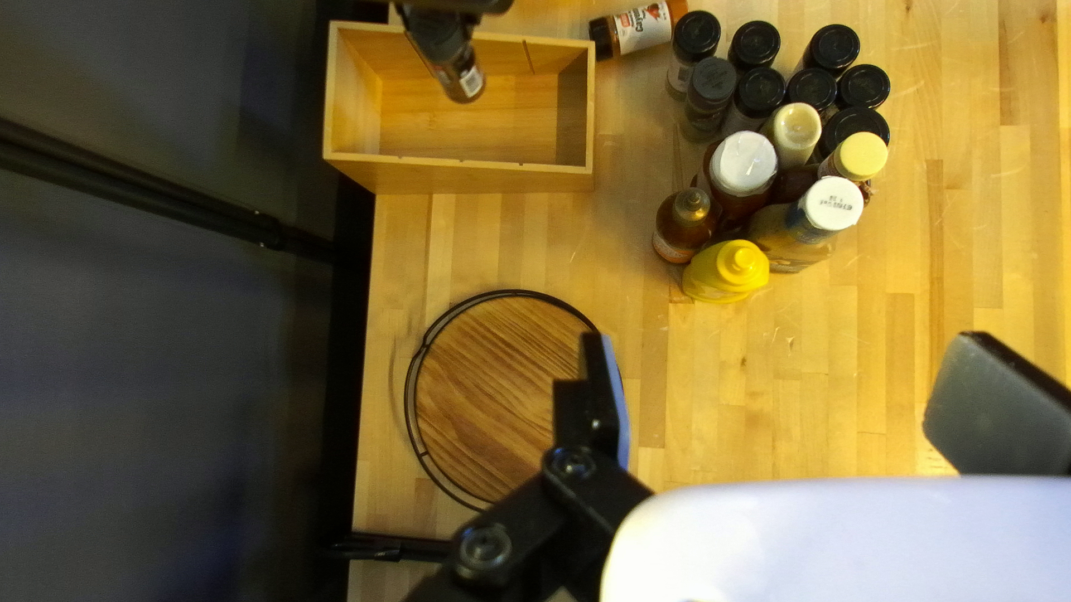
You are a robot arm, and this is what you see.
Operator: The round wooden tray or the white cap at pixel (742, 168): which one is nearer the camera?
Robot: the white cap
Operator: The yellow bottle at pixel (727, 270) or the wooden box: which one is nearer the camera?
Robot: the yellow bottle
Operator: Determine the physical width of the white cap at pixel (742, 168). Use inches.
Robot: 2.1 in
Operator: Now find how far the white cap at pixel (742, 168) is from the yellow bottle at pixel (727, 270). Use inches.
Robot: 3.5 in
Operator: Find the real distance, not the image one, between the round wooden tray at pixel (500, 348) and the wooden box at pixel (414, 142). Use inches.
Robot: 10.7 in
